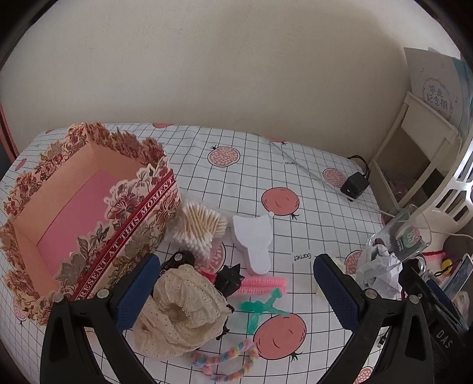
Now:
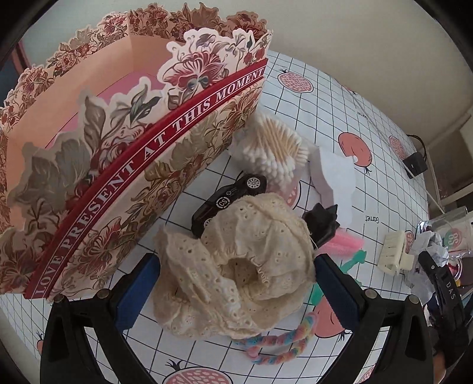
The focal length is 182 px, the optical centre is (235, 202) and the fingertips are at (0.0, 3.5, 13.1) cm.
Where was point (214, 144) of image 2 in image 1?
[154, 235]
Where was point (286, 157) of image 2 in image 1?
[204, 234]
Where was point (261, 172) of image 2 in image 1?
[188, 248]
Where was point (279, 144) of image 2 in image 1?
[199, 225]
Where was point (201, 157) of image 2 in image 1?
[148, 245]
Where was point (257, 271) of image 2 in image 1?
[182, 310]
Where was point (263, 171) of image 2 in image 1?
[189, 247]
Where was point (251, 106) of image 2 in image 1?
[175, 202]
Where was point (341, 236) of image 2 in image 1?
[259, 281]
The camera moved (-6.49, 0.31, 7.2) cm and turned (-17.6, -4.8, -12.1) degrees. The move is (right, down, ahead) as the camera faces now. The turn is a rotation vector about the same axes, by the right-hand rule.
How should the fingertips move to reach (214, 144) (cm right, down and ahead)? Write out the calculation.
Same point in image 1: (154, 235)
Lens distortion: too large to triangulate
Depth by eye ≈ 14.1 cm
Right of the camera ≈ -1.7 cm
Down from the camera ≈ -4.7 cm
From the fingertips = (right, down, depth) - fingertips = (-1.7, -4.7, 14.1) - (0.0, 3.5, 13.1) = (-1.7, -8.2, 1.0) cm
Between the fingers? no
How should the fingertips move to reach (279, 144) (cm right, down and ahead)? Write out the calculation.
Same point in image 1: (199, 225)
Lens distortion: small
Without the rotation = (199, 225) rotated by (17.6, 4.8, 12.1) degrees = (216, 163)
Disparity in x = 216 - 279 = -63 px
Pixels from centre = 216 - 235 = -19 px
Depth = (focal length * move right - pixels from centre * move ahead) / disparity = (182 * (-6.49) - (-19) * 7.2) / (-63) = (-1181.18 - (-136.8)) / (-63) = -1044.38 / (-63) = 16.6 cm
Right of the camera ≈ 4.2 cm
Down from the camera ≈ -5.7 cm
From the fingertips = (right, down, depth) - fingertips = (4.2, -5.7, 16.6) - (0.0, 3.5, 13.1) = (4.2, -9.2, 3.5) cm
Between the fingers? no
